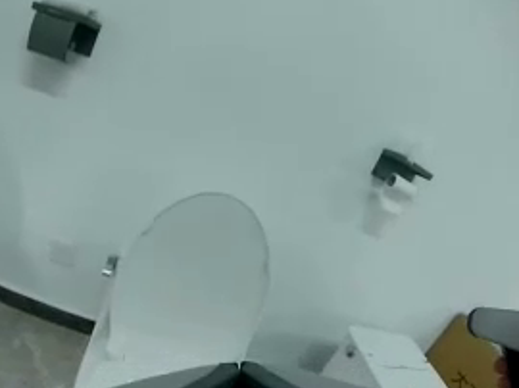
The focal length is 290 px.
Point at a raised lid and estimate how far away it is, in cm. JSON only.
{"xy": [181, 281], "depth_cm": 64.1}
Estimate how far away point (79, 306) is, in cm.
101.6
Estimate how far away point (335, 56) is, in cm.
77.4
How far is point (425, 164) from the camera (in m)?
0.908
